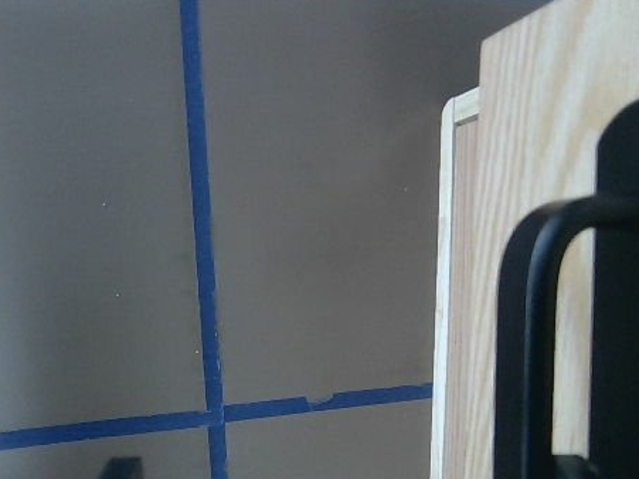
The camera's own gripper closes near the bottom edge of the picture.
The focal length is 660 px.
<question>Aligning with the long black metal bar handle at pixel (523,448). Lateral correction? Vertical correction? Tell me briefly.</question>
<answer>Translate 0.036 m to the right and 0.017 m up.</answer>
<question>Can you tell how far the long black metal bar handle at pixel (523,448) is from the camera? Use a full sentence.</question>
<answer>The long black metal bar handle at pixel (523,448) sits about 0.135 m away.</answer>
